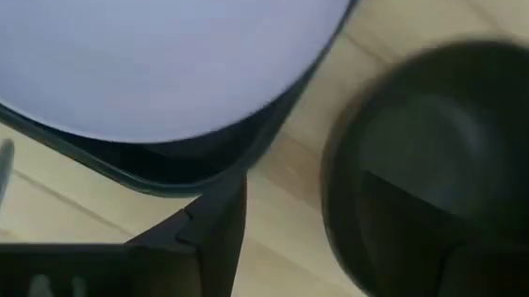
1. Fingertips to the bowl seen at column 450, row 146, what's the distance (cm)? Leave out the unit.
16.2
